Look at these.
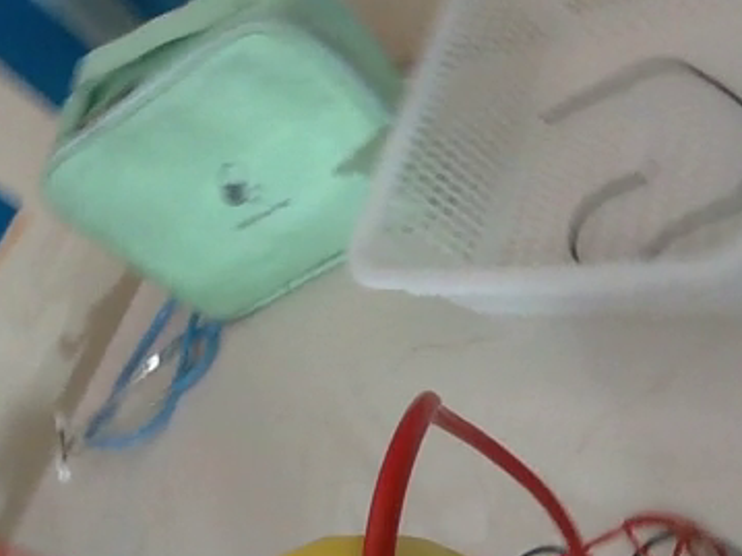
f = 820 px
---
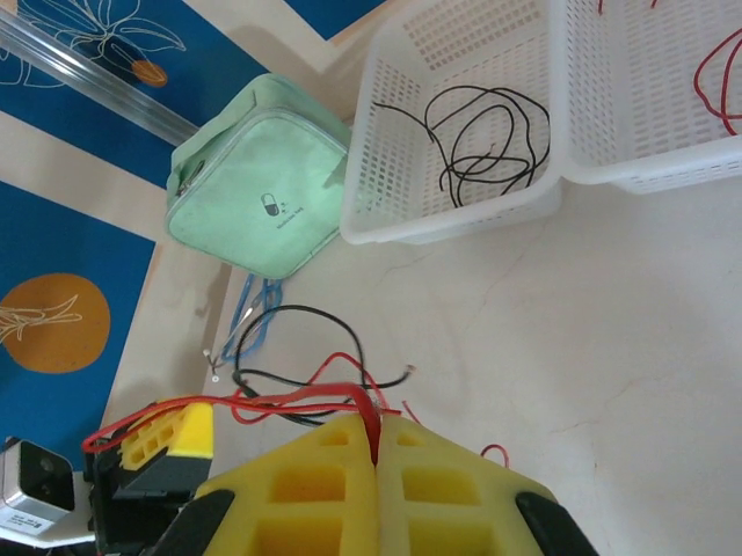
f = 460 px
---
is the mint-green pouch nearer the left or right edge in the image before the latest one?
left
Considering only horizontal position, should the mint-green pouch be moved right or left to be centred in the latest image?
right
